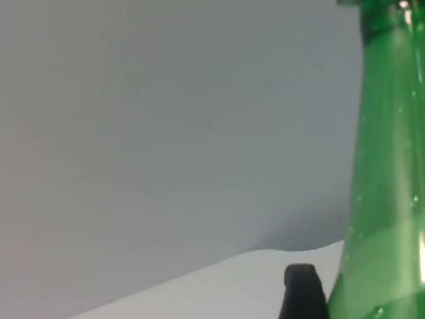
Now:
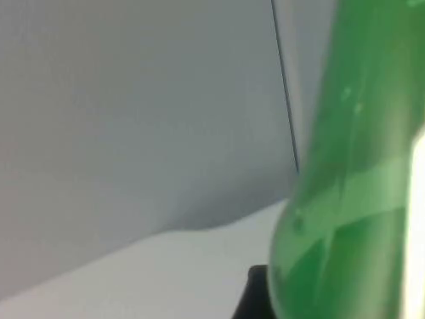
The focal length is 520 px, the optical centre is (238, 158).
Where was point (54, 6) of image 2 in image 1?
[185, 51]
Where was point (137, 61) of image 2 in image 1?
[249, 98]
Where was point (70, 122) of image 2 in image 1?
[188, 150]
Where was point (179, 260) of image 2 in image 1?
[274, 280]
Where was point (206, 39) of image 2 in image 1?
[312, 79]
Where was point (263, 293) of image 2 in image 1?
on the gripper
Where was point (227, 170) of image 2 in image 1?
[320, 198]
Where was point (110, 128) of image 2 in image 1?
[220, 156]
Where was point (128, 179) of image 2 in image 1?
[232, 201]
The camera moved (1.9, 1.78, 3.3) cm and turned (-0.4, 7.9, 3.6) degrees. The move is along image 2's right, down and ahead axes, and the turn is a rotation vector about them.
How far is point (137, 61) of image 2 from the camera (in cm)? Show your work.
Match in image 1: (249, 98)
Lens distortion: small
With the camera's turn undone = (249, 98) rotated by (0.4, -7.9, -3.6) degrees = (173, 96)
Shift in x = 173 - 137 = 36 px
Pixels from centre = 173 - 238 = -65 px
Depth = (focal length × move right - pixels from centre × move ahead) / shift = (520 × 1.9 - (-65) × 3.3) / 36 = (988 - (-214.5)) / 36 = 1202.5 / 36 = 33.4 cm
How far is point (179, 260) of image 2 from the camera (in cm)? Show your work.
Match in image 1: (274, 280)
Lens distortion: small
With the camera's turn undone = (274, 280) rotated by (0.4, -7.9, -3.6) degrees = (210, 276)
Shift in x = 210 - 179 = 31 px
Pixels from centre = 210 - 238 = -28 px
Depth = (focal length × move right - pixels from centre × move ahead) / shift = (520 × 1.9 - (-28) × 3.3) / 31 = (988 - (-92.4)) / 31 = 1080.4 / 31 = 34.9 cm
